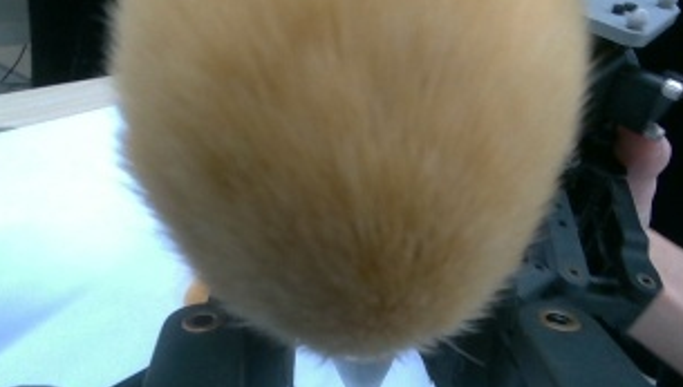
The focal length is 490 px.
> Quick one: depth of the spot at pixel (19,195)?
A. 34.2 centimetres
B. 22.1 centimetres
A.
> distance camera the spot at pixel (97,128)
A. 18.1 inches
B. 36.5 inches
A.
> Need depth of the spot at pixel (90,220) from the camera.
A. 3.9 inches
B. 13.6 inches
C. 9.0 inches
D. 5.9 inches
B.
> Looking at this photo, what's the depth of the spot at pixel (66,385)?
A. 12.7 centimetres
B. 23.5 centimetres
B.
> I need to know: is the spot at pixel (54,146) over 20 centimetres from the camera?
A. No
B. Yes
B.
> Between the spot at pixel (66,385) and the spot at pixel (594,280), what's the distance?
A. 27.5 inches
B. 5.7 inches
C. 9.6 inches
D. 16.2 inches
C.
